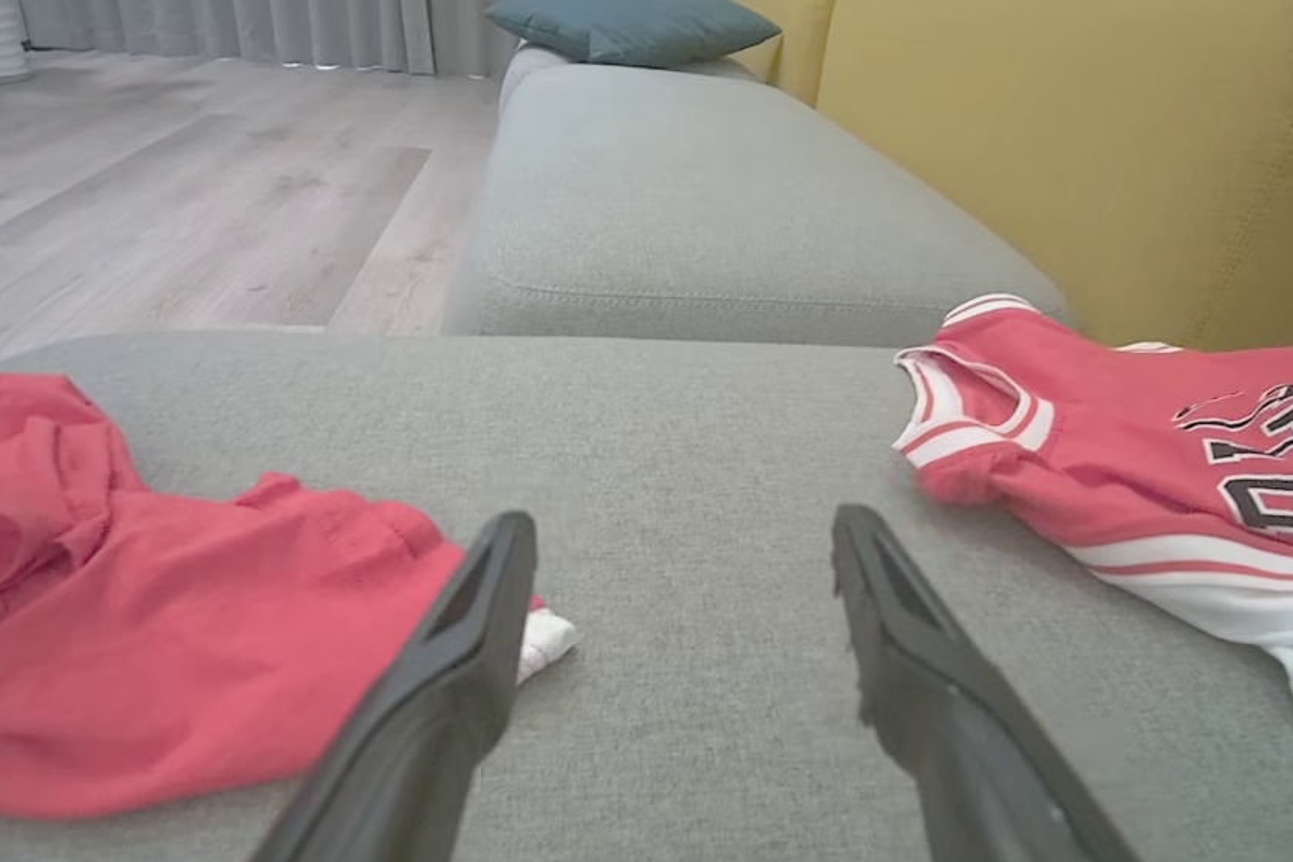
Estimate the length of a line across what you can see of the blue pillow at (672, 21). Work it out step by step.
True span: about 61.5 cm
Edges: (494, 21), (771, 21)
Apparent span = 771 - 494 = 277 px
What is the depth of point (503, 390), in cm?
36.2
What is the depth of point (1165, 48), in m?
0.64
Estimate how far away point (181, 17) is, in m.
3.06
